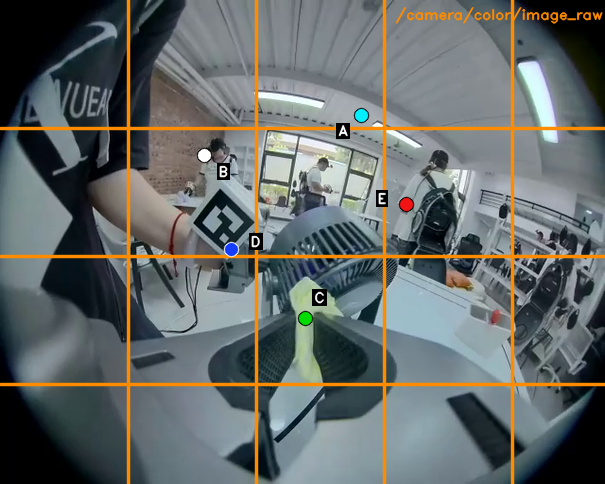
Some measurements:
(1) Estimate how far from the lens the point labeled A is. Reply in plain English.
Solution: The depth is 2.4 m.
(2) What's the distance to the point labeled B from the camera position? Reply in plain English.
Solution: 2.5 m, roughly.
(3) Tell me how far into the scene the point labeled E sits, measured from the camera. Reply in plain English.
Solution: The depth is 1.0 m.
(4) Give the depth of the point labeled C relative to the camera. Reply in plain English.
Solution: I'd say 0.1 m.
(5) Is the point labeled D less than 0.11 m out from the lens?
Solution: No.
